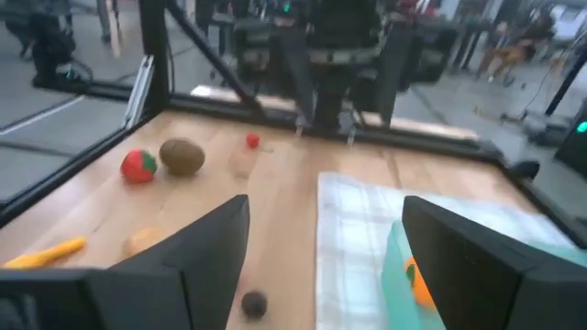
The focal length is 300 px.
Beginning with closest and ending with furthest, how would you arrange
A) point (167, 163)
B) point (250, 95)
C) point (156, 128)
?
point (167, 163)
point (156, 128)
point (250, 95)

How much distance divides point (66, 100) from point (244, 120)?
259.3 cm

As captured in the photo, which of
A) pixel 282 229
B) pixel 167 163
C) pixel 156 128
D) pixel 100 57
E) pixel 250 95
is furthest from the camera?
pixel 100 57

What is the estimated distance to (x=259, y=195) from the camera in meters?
0.43

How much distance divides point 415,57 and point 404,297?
8.17 inches

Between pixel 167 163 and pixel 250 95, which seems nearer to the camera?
pixel 167 163

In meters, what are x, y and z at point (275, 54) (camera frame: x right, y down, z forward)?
(-0.015, -0.096, 0.265)

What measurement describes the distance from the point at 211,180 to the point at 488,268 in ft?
1.35

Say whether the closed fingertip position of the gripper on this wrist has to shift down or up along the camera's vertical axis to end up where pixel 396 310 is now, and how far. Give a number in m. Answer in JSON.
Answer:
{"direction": "down", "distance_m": 0.113}

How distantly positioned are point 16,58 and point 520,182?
14.528ft

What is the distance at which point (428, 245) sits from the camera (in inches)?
3.51

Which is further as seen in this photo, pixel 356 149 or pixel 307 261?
pixel 356 149

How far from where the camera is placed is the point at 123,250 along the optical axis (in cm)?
31.3

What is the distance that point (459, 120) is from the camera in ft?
11.46

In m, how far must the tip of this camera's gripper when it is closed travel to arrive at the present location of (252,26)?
0.21

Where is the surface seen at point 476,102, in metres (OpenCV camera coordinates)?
(2.609, -0.851, 4.166)

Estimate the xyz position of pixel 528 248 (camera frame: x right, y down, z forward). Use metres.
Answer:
(0.054, 0.020, 0.067)

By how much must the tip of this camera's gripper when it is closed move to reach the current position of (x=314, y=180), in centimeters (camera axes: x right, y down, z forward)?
(2.5, 1.0, 37.3)

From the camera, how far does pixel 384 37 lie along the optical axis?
27.0 centimetres

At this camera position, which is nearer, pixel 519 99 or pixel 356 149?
pixel 356 149

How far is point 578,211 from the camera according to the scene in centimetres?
214.2

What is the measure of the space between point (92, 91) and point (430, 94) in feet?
13.69

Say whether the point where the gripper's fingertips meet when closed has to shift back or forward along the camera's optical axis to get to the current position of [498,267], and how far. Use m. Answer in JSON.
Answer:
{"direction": "back", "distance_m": 0.045}

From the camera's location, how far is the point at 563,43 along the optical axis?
13.344 feet

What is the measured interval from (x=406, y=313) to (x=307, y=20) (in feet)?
0.88

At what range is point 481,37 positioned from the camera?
182.95 inches

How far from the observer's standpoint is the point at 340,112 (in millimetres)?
618
